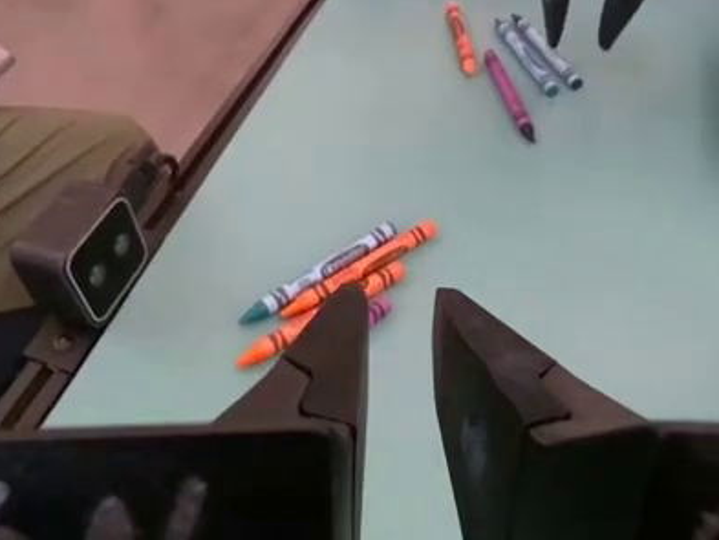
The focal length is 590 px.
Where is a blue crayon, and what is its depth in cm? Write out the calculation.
Pixel: (374, 238)
Edge pixels: (240, 322), (394, 228)
Size in pixels = √((394 - 240)² + (322 - 228)²) = 180 px
Actual size ≈ 9.0 cm
Distance = focal length × actual size / size in pixels = 590 × 9.0 / 180 = 29.5 cm
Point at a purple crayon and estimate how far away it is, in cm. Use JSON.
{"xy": [500, 79], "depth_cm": 39.4}
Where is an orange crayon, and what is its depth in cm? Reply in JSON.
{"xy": [463, 46], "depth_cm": 41.5}
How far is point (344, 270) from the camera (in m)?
0.283
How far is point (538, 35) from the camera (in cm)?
43.2
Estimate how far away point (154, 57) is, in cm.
175.7
